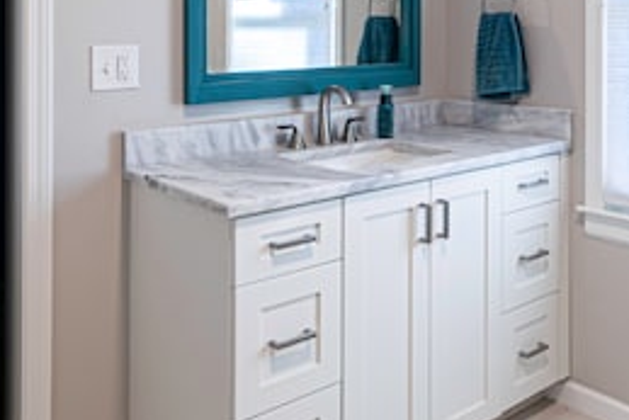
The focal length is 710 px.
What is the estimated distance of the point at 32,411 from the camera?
6.76ft

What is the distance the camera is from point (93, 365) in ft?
7.02

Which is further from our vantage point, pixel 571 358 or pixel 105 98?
pixel 571 358

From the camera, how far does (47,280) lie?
201 centimetres

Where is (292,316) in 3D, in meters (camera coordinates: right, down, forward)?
(-0.05, 0.25, 1.80)

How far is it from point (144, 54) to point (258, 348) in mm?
907

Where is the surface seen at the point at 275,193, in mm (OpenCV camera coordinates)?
(-88, -49, 1735)

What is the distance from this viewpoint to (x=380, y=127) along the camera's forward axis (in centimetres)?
251

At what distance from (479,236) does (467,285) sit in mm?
151

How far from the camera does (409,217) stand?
1.99 meters

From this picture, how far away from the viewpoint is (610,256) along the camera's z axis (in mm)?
2366

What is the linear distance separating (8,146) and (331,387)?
1070 mm

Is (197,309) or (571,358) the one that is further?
(571,358)

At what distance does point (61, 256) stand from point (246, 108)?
0.70 m

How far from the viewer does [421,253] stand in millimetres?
2041

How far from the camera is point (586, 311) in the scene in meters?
2.47

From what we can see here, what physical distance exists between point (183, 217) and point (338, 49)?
0.95 m

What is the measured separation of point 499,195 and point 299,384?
869 mm

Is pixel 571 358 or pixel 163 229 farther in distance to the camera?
pixel 571 358

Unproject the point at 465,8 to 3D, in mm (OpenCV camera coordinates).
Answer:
(606, -808, 2722)

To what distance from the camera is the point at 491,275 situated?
2.26m
